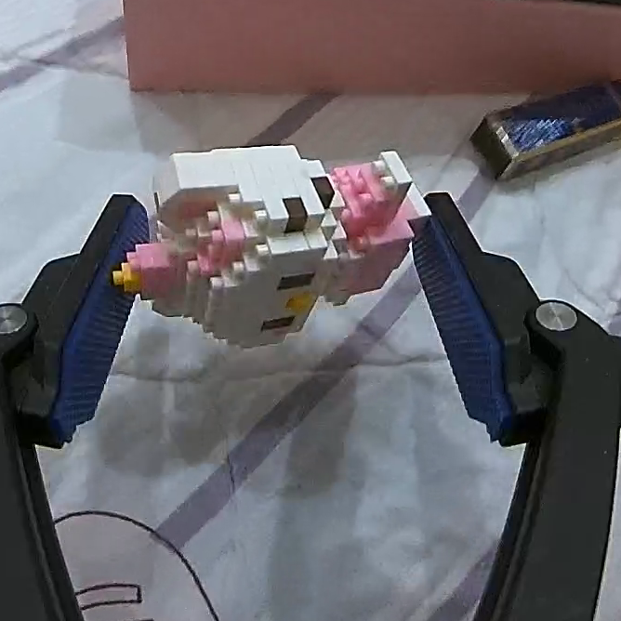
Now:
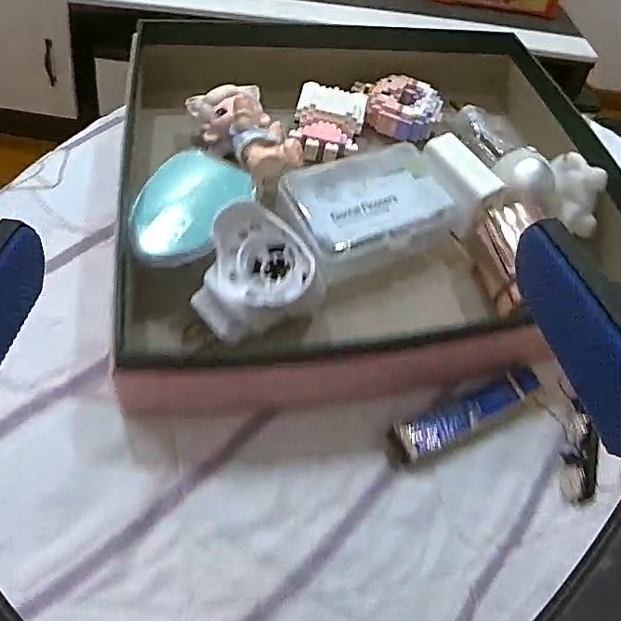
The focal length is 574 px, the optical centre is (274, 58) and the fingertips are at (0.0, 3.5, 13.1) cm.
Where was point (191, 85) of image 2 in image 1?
out of view
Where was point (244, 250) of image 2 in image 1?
out of view
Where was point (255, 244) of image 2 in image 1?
out of view
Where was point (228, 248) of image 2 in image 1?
out of view
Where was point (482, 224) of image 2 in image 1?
out of view
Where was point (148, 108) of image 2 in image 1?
out of view
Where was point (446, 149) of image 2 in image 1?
out of view
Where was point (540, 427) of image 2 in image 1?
out of view
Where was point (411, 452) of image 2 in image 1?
[510, 152]
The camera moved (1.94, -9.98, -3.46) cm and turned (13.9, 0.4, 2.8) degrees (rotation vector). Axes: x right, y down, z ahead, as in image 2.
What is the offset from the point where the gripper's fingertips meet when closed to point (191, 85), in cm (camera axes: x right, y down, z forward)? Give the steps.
Match in image 1: out of view, so can't triangulate
Estimated depth ≈ 38.8 cm
Right of the camera = (x - centre x) * depth / focal length = (191 - 274) * 38.8 / 574 = -5.6 cm
Down from the camera = (y - centre y) * depth / focal length = (85 - 58) * 38.8 / 574 = 1.8 cm
Offset = (right, down, depth) - fingertips = (-5.6, 1.8, 38.8) - (0.0, 3.5, 13.1) = (-5.6, -1.7, 25.7) cm
Is that point where the fingertips would close? no
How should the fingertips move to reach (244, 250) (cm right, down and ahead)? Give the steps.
Match in image 1: out of view, so can't triangulate
Estimated depth ≈ 24.8 cm
Right of the camera ≈ -1.3 cm
Down from the camera ≈ 8.6 cm
Offset = (right, down, depth) - fingertips = (-1.3, 8.6, 24.8) - (0.0, 3.5, 13.1) = (-1.3, 5.1, 11.7) cm
Is that point where the fingertips would close? no
